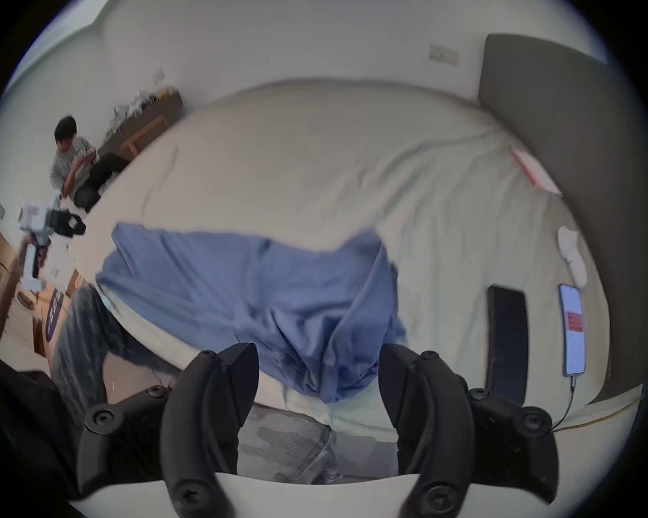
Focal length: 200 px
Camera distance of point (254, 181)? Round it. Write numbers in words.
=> thirty-eight centimetres
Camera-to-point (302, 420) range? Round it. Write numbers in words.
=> seventeen centimetres
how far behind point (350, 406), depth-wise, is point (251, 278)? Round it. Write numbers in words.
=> eight centimetres
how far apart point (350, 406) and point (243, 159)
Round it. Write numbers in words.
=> fifty-four centimetres
